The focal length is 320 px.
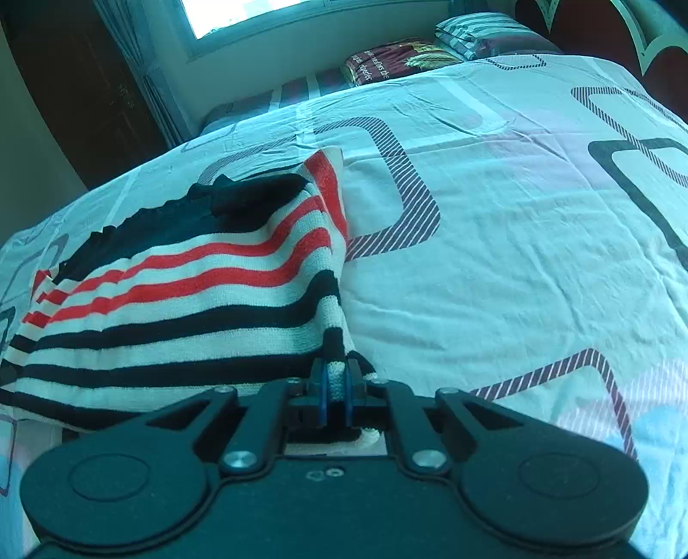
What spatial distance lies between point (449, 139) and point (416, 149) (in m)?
0.043

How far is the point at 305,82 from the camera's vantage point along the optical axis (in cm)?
150.1

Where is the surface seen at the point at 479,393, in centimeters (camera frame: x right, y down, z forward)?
(7.5, 5.4, 15.3)

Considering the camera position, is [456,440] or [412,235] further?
[412,235]

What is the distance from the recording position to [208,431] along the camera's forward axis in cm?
6.7

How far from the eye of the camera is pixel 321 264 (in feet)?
0.618

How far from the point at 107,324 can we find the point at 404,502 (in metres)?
0.253

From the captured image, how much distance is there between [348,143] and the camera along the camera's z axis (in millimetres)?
340

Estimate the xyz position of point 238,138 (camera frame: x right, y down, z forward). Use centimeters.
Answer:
(-15.5, -23.8, 43.8)

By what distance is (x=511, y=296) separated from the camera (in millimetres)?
182

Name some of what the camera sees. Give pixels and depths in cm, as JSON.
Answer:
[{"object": "bed sheet", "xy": [516, 241], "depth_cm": 20.6}, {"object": "red pillow", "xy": [395, 58], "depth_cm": 108.5}]

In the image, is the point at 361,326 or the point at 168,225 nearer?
the point at 361,326

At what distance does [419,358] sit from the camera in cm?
17.4

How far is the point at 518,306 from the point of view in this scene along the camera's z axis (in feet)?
0.579

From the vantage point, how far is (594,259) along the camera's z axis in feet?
0.585

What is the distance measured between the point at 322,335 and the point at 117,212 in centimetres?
46.0

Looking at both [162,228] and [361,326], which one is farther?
[162,228]

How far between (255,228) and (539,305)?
0.215 m
